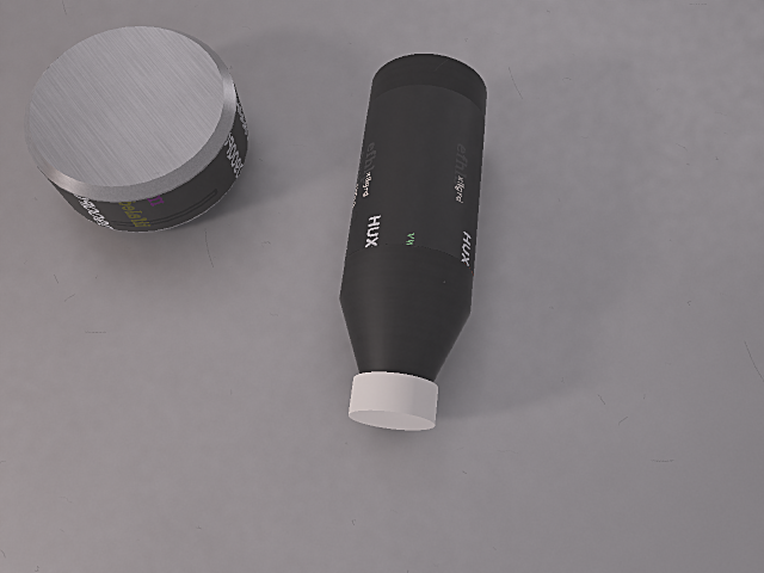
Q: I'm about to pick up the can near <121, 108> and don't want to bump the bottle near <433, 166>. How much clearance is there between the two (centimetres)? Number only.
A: 5.2
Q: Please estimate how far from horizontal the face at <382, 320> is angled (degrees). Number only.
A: 30
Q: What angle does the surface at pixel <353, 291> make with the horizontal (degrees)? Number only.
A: 54
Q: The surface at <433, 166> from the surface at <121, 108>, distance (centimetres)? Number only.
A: 12.8
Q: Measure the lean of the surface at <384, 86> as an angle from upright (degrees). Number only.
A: 44
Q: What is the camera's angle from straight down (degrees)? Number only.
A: 22
